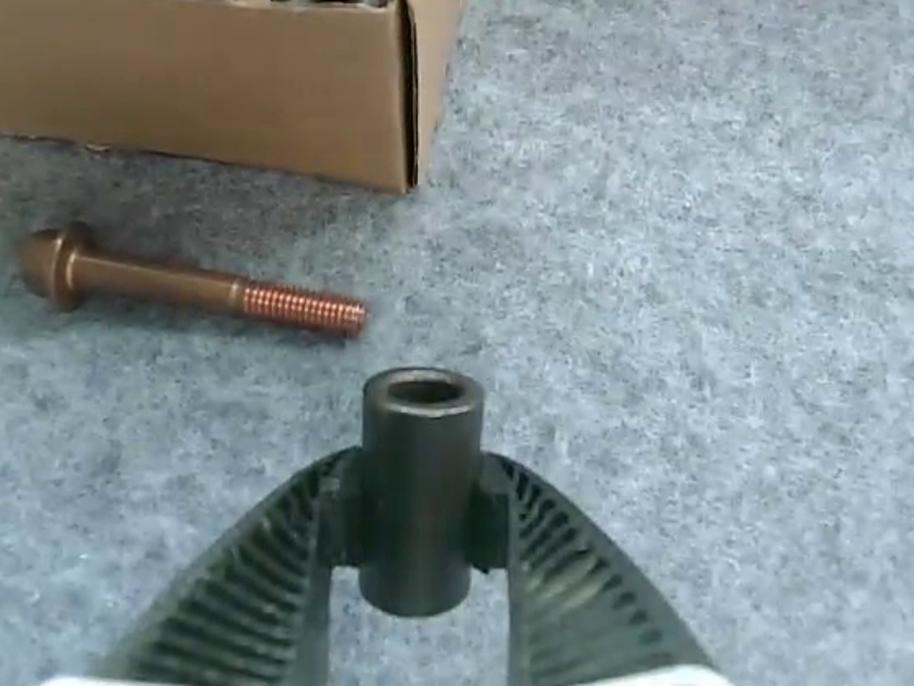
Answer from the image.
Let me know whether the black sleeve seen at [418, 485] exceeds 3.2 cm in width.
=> no
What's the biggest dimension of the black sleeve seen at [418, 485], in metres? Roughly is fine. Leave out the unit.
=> 0.04
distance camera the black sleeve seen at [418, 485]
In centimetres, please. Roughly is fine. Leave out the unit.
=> 11
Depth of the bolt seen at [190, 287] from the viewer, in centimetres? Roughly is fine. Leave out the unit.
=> 16
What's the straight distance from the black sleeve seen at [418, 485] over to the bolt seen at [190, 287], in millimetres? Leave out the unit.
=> 82
